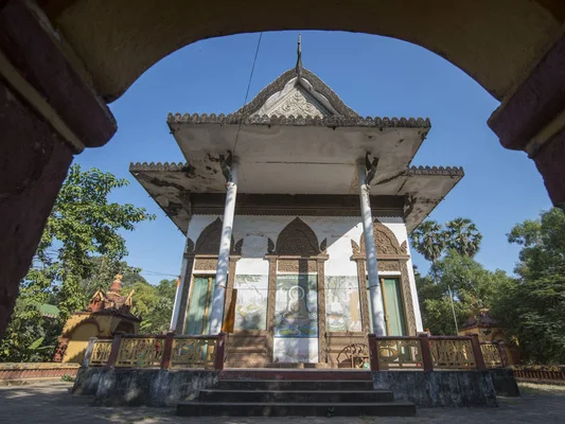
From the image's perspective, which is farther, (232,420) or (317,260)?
(317,260)

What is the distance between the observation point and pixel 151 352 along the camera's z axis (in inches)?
264

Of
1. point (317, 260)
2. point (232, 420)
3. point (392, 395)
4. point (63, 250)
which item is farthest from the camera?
point (63, 250)

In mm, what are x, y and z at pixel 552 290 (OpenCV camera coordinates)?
(11324, 3311, 13355)

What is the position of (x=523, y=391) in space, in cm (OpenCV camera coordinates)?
(642, 480, 854)

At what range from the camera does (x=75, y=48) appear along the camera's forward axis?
62.3 inches

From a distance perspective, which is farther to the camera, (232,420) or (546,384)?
(546,384)

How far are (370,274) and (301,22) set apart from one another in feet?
20.1

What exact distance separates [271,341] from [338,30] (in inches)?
318

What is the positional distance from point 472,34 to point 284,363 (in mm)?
8373

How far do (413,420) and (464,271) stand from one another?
2628cm

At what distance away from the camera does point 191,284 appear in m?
9.51

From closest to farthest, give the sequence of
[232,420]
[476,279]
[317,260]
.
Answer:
[232,420] → [317,260] → [476,279]

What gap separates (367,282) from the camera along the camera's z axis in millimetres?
9246

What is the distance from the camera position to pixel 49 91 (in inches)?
55.8

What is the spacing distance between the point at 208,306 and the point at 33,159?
332 inches

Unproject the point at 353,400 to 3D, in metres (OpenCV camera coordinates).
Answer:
(1.16, 3.07, 5.34)

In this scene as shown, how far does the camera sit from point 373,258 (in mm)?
7539

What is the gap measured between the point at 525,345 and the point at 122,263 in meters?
19.6

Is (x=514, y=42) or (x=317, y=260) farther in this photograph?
(x=317, y=260)

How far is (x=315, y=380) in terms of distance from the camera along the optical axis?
5862 millimetres

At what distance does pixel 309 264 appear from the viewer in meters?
9.68

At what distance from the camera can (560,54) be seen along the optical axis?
1338 millimetres
